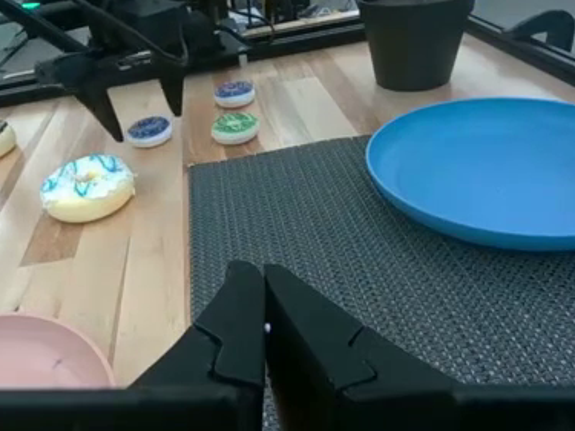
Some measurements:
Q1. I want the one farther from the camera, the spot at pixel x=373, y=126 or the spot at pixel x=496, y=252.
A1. the spot at pixel x=373, y=126

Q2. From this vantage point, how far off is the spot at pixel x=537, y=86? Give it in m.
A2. Roughly 0.568 metres.

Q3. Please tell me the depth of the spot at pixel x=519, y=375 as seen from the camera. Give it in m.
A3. Looks like 0.272 metres.

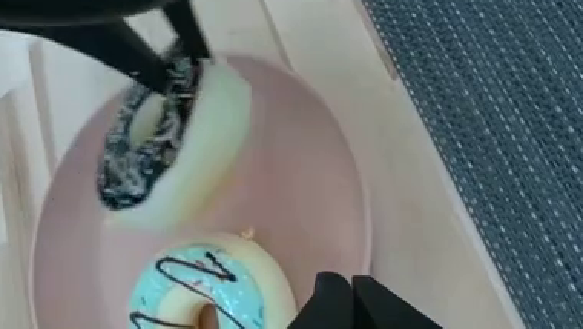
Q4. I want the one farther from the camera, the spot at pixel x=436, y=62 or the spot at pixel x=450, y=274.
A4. the spot at pixel x=436, y=62

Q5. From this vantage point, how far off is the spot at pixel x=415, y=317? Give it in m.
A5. Roughly 0.082 metres.

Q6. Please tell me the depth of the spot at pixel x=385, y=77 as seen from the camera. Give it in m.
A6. Looks like 0.250 metres.

